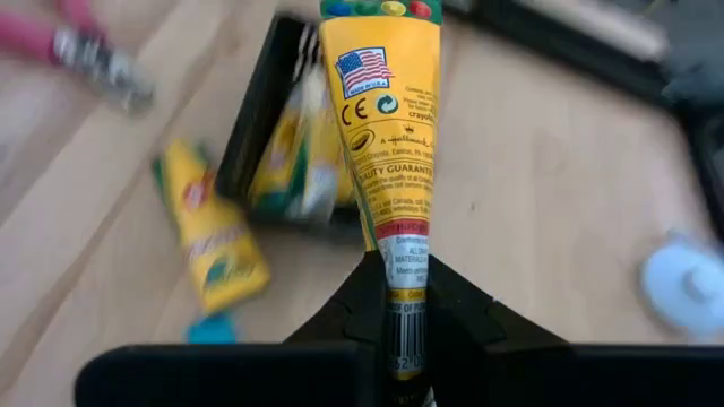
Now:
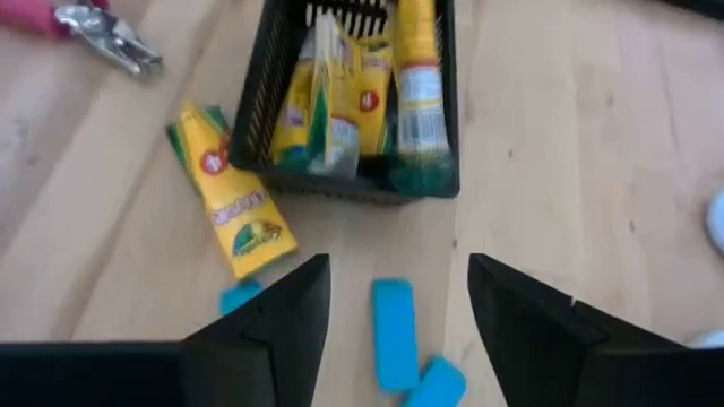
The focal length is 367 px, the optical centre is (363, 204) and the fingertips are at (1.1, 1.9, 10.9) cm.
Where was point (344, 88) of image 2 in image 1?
[325, 140]
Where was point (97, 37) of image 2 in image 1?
[90, 70]
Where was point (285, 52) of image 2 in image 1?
[272, 101]
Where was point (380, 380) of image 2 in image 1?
out of view
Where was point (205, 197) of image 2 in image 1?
[182, 229]
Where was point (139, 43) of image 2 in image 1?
[129, 79]
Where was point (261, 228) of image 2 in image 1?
[236, 263]
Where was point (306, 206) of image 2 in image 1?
[282, 241]
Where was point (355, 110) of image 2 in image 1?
[333, 160]
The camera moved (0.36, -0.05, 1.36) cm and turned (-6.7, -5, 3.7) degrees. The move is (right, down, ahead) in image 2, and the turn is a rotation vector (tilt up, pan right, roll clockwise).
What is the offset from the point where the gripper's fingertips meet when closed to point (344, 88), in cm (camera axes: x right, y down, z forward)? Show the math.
Same point in image 1: (325, 140)
Lens distortion: small
Corrected for the turn = (325, 140) rotated by (6.7, 5, -3.7) degrees = (351, 97)
Parallax in y = 97 − 88 = 9 px, too small to triangulate
Estimated depth ≈ 20.4 cm
Right of the camera = (x − centre x) × depth / focal length = (344 − 363) × 20.4 / 367 = -1.1 cm
Down from the camera = (y − centre y) × depth / focal length = (88 − 204) × 20.4 / 367 = -6.4 cm
Offset = (right, down, depth) − fingertips = (-1.1, -6.4, 20.4) − (1.1, 1.9, 10.9) = (-2.2, -8.3, 9.5) cm
Between the fingers? no
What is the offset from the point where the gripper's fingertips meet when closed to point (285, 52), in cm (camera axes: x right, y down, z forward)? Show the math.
Same point in image 1: (272, 101)
Lens distortion: small
Corrected for the turn = (272, 101) rotated by (6.7, 5, -3.7) degrees = (295, 61)
Parallax in x = 295 − 285 = 10 px
Pixels from centre = 295 − 363 = -68 px
Depth = (focal length × move right − pixels from centre × move ahead) / parallax = (367 × 0.36 − (-68) × 1.36) / 10 = (132.12 − (-92.48)) / 10 = 224.6 / 10 = 22.5 cm
Right of the camera = (x − centre x) × depth / focal length = (285 − 363) × 22.5 / 367 = -4.8 cm
Down from the camera = (y − centre y) × depth / focal length = (52 − 204) × 22.5 / 367 = -9.3 cm
Offset = (right, down, depth) − fingertips = (-4.8, -9.3, 22.5) − (1.1, 1.9, 10.9) = (-5.9, -11.2, 11.6) cm
Between the fingers? no
